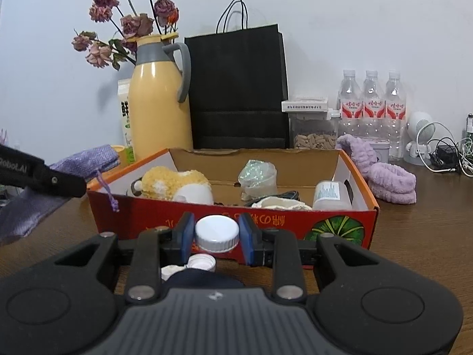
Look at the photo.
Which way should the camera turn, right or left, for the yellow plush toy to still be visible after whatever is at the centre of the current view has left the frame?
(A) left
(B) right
(A) left
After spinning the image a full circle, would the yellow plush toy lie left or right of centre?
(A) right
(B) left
(B) left
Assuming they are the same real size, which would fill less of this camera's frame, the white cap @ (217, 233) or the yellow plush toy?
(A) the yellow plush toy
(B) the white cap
(A) the yellow plush toy
